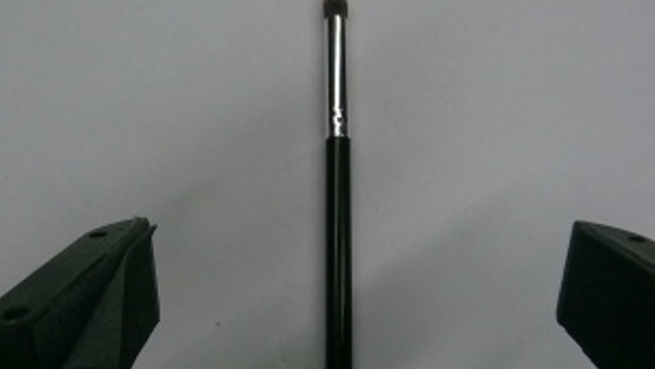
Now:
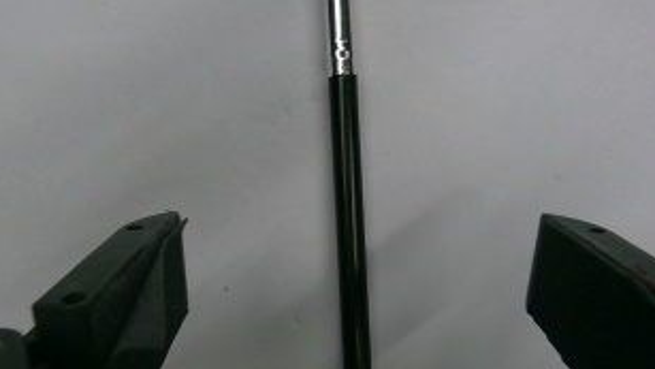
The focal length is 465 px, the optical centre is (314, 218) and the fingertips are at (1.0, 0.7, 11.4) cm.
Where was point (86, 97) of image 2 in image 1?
[111, 143]
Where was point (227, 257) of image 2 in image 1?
[220, 294]
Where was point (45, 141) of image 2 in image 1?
[69, 179]
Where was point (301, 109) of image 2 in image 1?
[300, 166]
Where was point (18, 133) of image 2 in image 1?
[46, 170]
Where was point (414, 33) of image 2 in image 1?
[402, 108]
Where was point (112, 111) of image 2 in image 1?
[131, 157]
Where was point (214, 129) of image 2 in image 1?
[221, 177]
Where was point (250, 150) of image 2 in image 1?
[251, 198]
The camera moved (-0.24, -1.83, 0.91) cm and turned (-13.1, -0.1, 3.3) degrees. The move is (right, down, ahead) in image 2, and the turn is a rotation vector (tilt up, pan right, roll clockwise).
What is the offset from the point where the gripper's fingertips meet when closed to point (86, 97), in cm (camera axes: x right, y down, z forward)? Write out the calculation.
In image 1: (111, 143)
Lens distortion: small
Corrected for the turn = (111, 143) rotated by (13.1, 0.1, -3.3) degrees = (92, 41)
Disparity in y = 41 - 97 = -56 px
Pixels from centre = 41 - 218 = -177 px
Depth = (focal length * move down - pixels from centre * move ahead) / disparity = (465 * (-1.83) - (-177) * 0.91) / (-56) = (-850.95 - (-161.07)) / (-56) = -689.88 / (-56) = 12.3 cm
Right of the camera = (x - centre x) * depth / focal length = (86 - 314) * 12.3 / 465 = -6.0 cm
Down from the camera = (y - centre y) * depth / focal length = (97 - 218) * 12.3 / 465 = -3.2 cm
Offset = (right, down, depth) - fingertips = (-6.0, -3.2, 12.3) - (1.0, 0.7, 11.4) = (-7.0, -3.9, 0.9) cm
If I closed now, would that point be between the fingertips? no
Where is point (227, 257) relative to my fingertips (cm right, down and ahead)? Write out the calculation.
In image 1: (220, 294)
Lens distortion: small
Corrected for the turn = (220, 294) rotated by (13.1, 0.1, -3.3) degrees = (223, 192)
Disparity in y = 192 - 257 = -65 px
Pixels from centre = 192 - 218 = -26 px
Depth = (focal length * move down - pixels from centre * move ahead) / disparity = (465 * (-1.83) - (-26) * 0.91) / (-65) = (-850.95 - (-23.66)) / (-65) = -827.29 / (-65) = 12.7 cm
Right of the camera = (x - centre x) * depth / focal length = (227 - 314) * 12.7 / 465 = -2.4 cm
Down from the camera = (y - centre y) * depth / focal length = (257 - 218) * 12.7 / 465 = 1.1 cm
Offset = (right, down, depth) - fingertips = (-2.4, 1.1, 12.7) - (1.0, 0.7, 11.4) = (-3.4, 0.4, 1.3) cm
If I closed now, would that point be between the fingertips? maybe
